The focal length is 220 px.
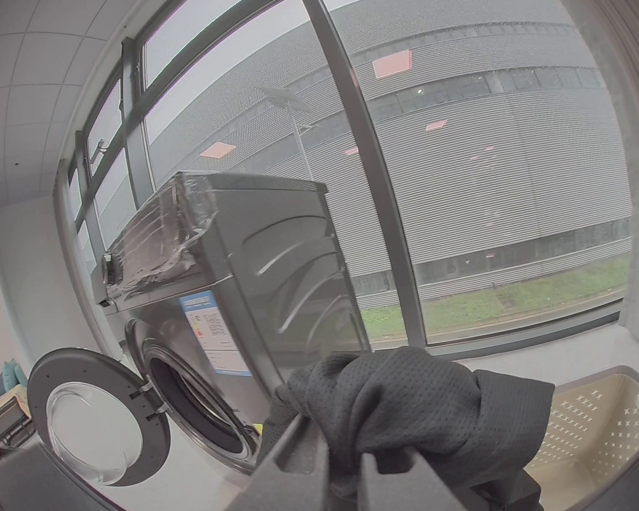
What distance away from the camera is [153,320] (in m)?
0.297

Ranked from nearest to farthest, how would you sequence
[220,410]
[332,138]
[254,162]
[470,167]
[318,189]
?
[220,410] < [318,189] < [470,167] < [332,138] < [254,162]

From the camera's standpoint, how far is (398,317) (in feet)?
2.972

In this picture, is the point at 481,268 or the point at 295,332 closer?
the point at 295,332

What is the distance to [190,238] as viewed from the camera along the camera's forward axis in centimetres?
20.6

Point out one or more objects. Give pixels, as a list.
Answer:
- basket (605, 430)
- bunched black garment (415, 405)

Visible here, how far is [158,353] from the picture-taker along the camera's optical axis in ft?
1.151

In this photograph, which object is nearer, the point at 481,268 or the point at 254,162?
the point at 481,268

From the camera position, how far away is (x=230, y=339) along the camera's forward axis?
0.225 m

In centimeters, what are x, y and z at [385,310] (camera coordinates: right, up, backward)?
(28.6, -23.9, -92.6)

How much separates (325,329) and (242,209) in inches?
9.75

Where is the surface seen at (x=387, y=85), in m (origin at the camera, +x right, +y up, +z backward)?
(0.236, 0.633, -0.684)

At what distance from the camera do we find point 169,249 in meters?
0.211

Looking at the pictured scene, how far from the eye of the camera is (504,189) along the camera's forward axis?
2.117 ft

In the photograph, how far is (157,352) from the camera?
0.353 metres

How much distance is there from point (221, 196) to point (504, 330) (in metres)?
1.148

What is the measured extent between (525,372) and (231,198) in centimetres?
108.6

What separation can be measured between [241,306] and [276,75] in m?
1.079
